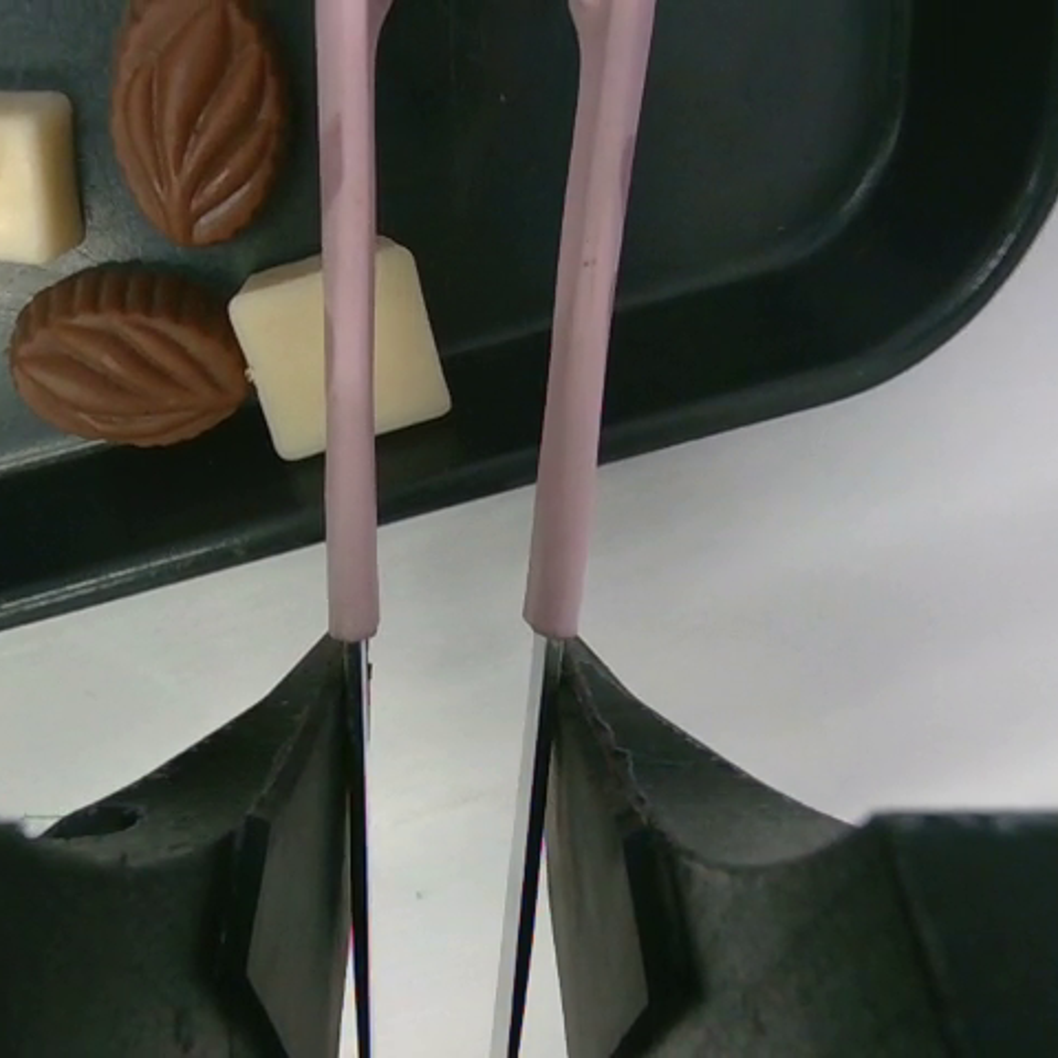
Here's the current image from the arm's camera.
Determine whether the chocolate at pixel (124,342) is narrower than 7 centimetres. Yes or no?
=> yes
